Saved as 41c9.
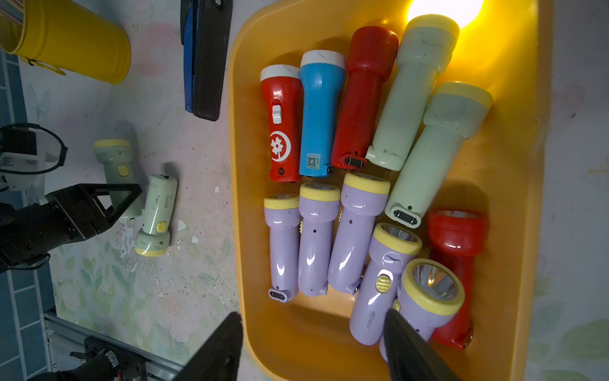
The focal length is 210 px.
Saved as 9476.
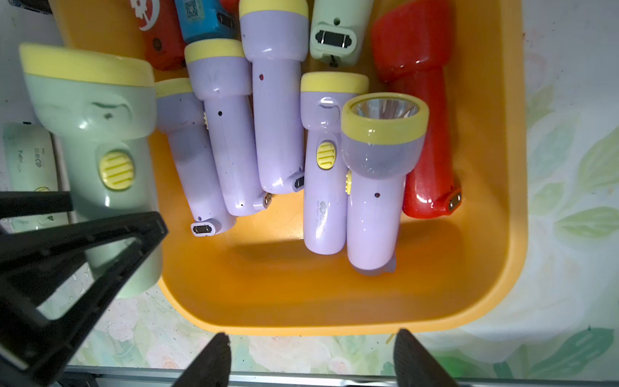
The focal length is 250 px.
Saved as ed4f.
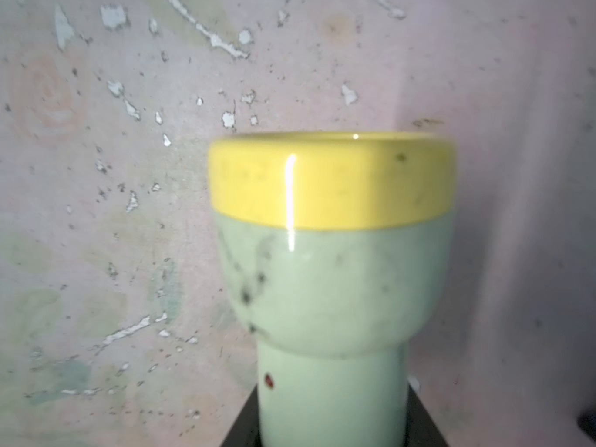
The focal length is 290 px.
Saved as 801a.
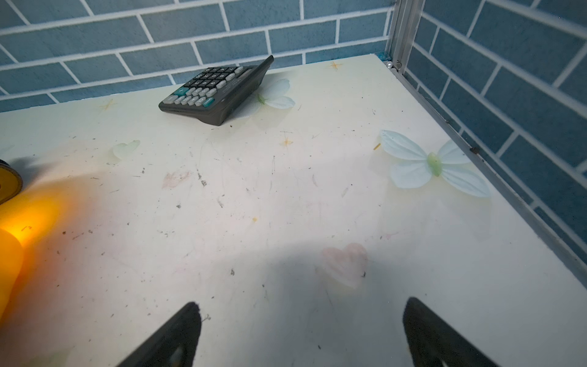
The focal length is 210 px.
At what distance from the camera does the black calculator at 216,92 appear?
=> 11.5 in
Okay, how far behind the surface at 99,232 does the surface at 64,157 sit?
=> 3.1 in
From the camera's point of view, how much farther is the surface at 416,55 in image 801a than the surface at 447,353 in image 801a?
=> 10.9 in
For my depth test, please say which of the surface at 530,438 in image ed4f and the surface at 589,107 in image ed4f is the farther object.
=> The surface at 530,438 in image ed4f
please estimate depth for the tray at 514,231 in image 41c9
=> 6.3 in
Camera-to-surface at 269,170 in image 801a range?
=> 8.9 in
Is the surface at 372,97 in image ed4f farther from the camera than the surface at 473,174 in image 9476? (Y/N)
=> N
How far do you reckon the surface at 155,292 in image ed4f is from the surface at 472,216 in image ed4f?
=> 6.8 in
